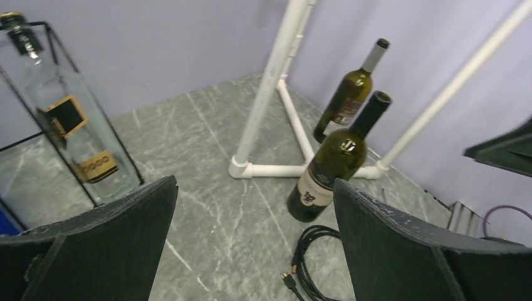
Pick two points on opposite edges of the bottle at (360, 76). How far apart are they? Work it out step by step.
True span ~ 25.6 cm
Endpoints: (326, 135), (383, 39)
Span in the image = sqrt((383 - 326)**2 + (135 - 39)**2) = 112 px
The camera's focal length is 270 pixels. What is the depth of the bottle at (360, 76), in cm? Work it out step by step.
Depth = focal length * true span / span in the image = 270 * 25.6 / 112 = 61.7 cm
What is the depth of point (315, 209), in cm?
51.1
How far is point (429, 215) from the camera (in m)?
0.681
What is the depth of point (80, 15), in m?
0.425
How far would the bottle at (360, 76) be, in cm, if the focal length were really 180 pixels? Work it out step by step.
Depth = focal length * true span / span in the image = 180 * 25.6 / 112 = 41.1 cm
